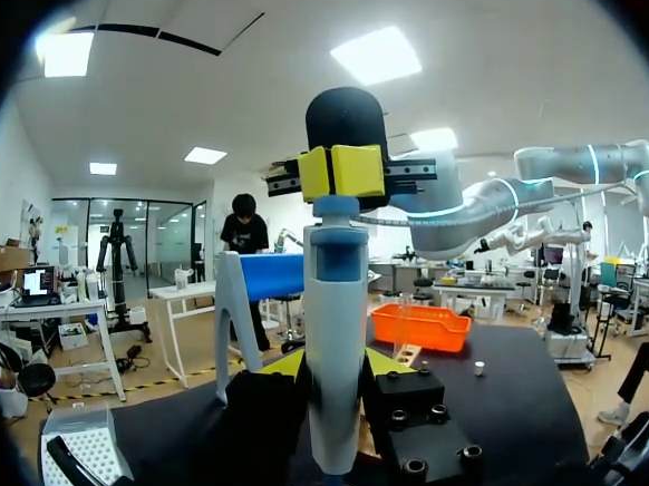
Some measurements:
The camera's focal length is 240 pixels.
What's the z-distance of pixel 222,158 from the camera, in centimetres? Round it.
364 centimetres
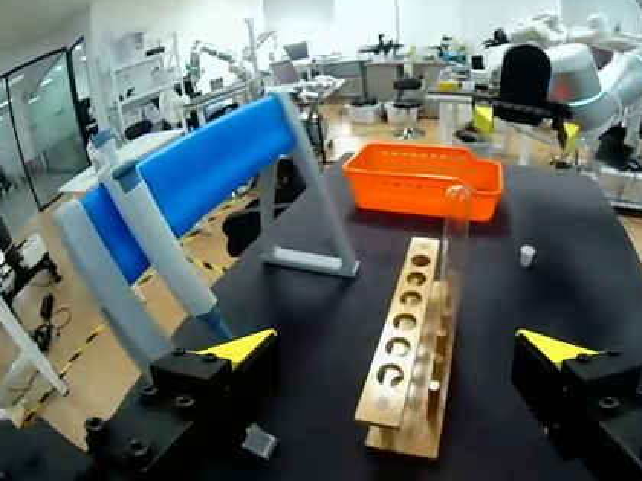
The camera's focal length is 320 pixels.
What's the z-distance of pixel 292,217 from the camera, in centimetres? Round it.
65 centimetres
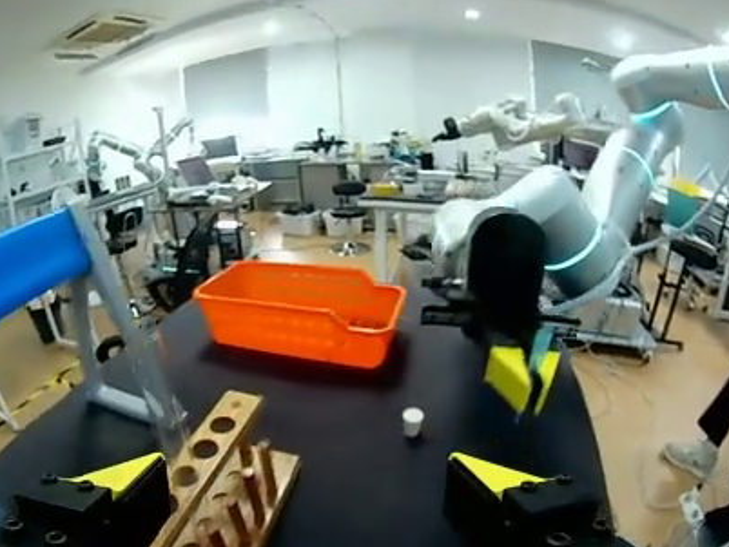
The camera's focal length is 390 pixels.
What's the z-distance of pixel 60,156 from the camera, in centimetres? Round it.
356 centimetres
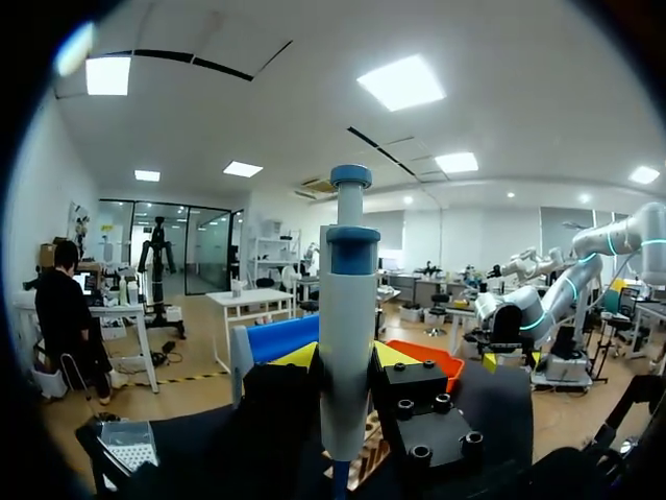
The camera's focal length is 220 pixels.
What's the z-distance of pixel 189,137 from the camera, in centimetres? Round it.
224 centimetres
